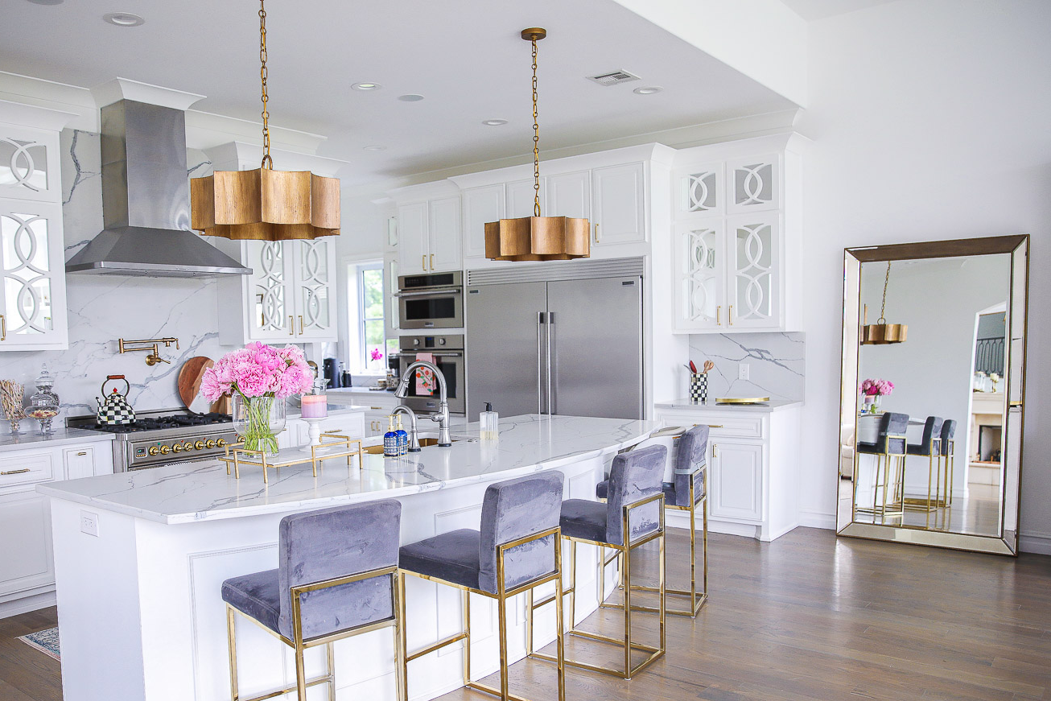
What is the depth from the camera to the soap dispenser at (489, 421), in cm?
382.4
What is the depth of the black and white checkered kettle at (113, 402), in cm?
471.5
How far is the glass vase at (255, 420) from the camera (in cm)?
292.2
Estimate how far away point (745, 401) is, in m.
5.316
